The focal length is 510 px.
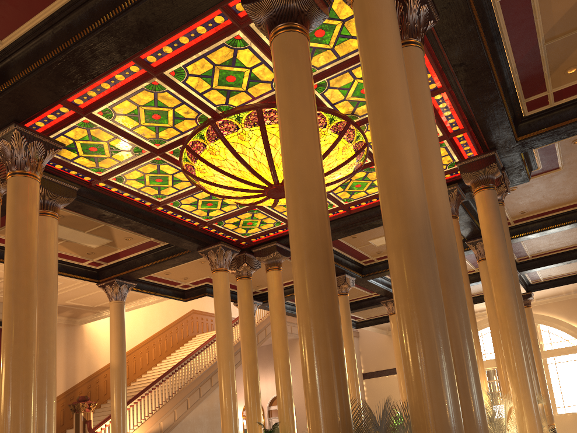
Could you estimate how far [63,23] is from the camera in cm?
569

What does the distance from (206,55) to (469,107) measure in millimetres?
3522

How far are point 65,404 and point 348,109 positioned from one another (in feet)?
44.5

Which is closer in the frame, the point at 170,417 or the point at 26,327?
the point at 26,327

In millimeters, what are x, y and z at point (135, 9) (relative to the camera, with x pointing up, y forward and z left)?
(1885, 5274, 1431)

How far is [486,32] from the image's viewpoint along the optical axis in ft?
20.1

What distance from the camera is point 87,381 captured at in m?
16.7

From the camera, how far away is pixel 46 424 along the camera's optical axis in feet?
21.6

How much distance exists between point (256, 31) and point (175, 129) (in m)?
2.12

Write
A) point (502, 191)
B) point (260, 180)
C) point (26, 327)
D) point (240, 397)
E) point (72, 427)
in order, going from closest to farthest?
1. point (26, 327)
2. point (260, 180)
3. point (502, 191)
4. point (72, 427)
5. point (240, 397)

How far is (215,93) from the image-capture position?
692cm

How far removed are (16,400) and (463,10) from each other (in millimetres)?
6308

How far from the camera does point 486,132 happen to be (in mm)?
7772

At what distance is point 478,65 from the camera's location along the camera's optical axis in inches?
251

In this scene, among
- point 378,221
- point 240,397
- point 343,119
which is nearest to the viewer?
point 343,119

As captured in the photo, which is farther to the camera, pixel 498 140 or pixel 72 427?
pixel 72 427

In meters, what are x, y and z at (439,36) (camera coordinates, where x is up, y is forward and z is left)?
(1.94, 5.88, -1.64)

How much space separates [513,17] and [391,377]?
2197 cm

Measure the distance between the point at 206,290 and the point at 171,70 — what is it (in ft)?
29.5

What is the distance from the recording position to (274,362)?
10412 millimetres

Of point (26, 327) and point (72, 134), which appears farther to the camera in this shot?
point (72, 134)

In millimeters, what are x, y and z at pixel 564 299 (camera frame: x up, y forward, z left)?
(-3687, 22018, -12643)

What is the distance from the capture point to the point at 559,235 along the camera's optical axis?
1357 centimetres
